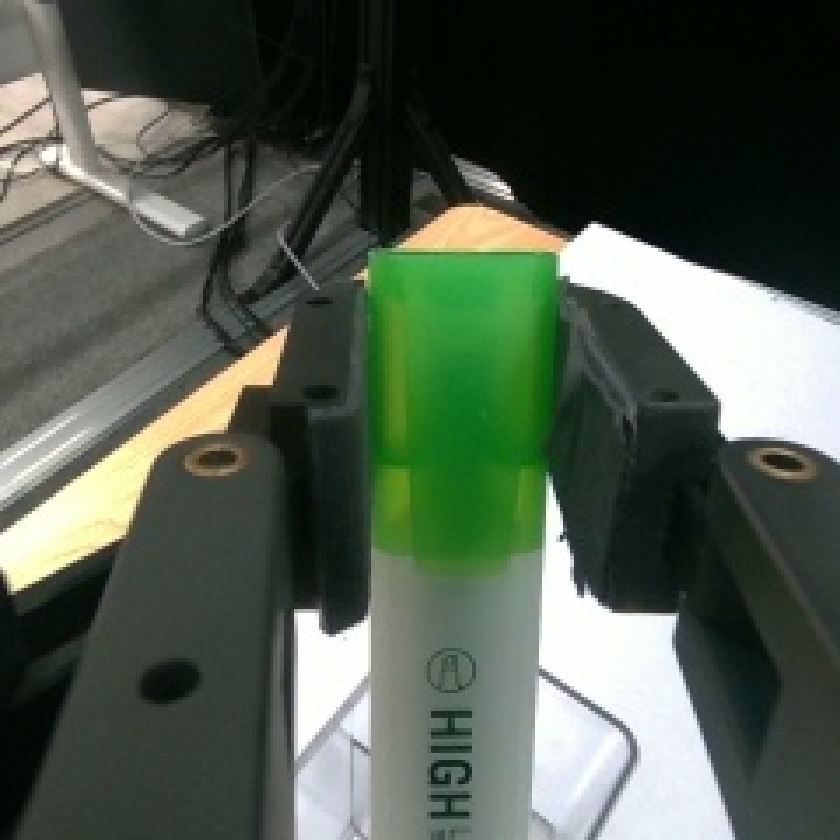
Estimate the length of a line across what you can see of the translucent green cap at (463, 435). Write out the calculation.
Physical size ≈ 4.3 cm
Edges: (463, 253), (463, 568)
Apparent size = 568 - 253 = 315 px
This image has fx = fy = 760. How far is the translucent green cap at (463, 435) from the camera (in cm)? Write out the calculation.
Distance = focal length · physical size / apparent size = 760 · 4.3 / 315 = 10.4 cm
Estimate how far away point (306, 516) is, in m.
0.084
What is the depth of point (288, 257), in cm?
156.3
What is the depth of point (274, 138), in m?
1.874
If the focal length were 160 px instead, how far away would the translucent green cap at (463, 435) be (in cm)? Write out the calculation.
Distance = focal length · physical size / apparent size = 160 · 4.3 / 315 = 2.2 cm
